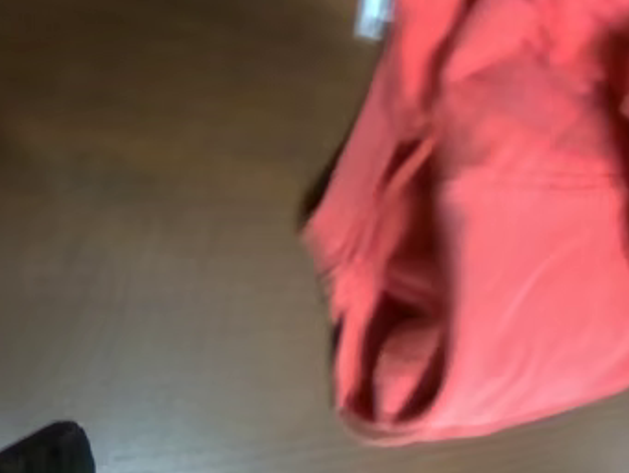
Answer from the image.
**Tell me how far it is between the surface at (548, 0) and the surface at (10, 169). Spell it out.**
seven inches

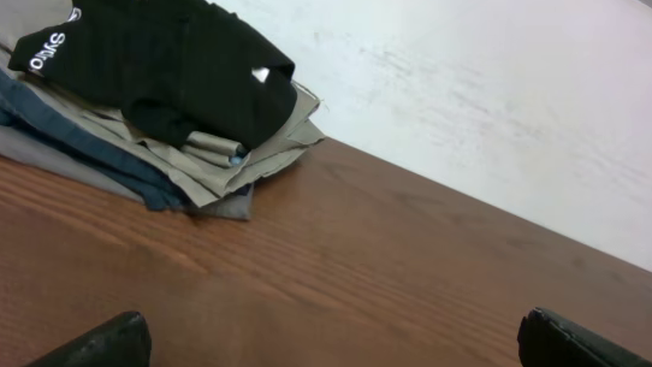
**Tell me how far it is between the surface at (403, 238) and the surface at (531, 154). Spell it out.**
twelve inches

